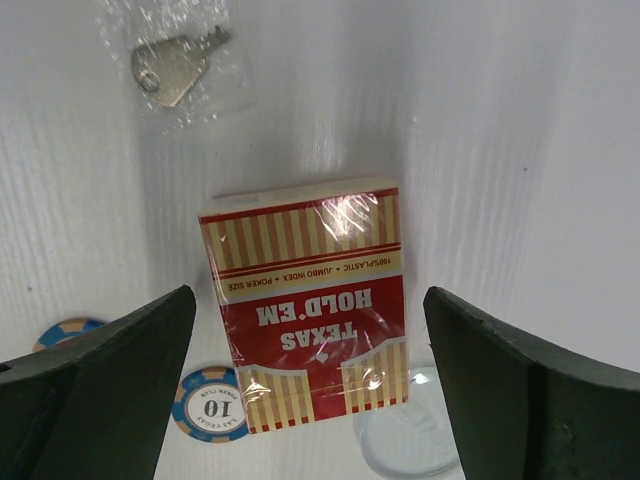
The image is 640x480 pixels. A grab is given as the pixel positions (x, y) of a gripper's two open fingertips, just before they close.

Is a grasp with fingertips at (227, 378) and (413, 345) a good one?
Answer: Yes

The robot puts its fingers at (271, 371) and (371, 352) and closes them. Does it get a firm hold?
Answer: No

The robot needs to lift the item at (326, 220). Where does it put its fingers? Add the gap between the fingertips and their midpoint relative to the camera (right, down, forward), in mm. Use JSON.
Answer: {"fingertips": [[202, 314], [418, 279]], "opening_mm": 86, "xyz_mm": [-3, 21, 154]}

